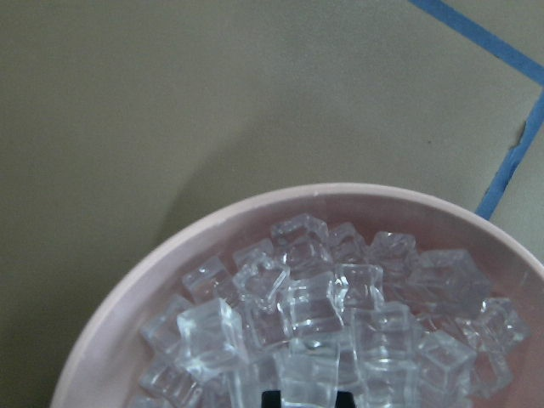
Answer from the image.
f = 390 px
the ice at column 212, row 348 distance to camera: 16.2 centimetres.
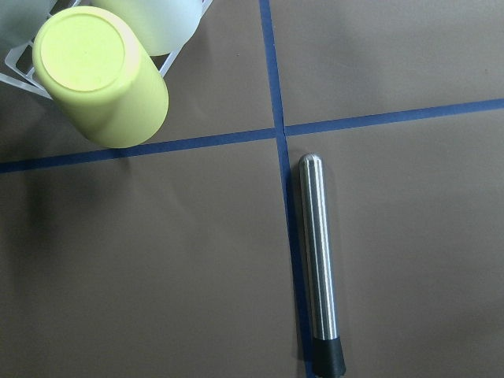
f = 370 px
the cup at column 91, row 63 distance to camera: 19.8 centimetres.
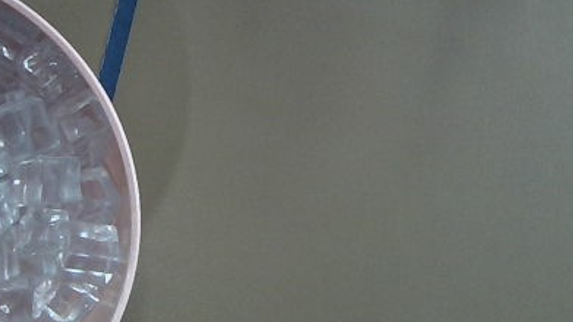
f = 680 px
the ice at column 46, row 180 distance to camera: 29.5 centimetres.
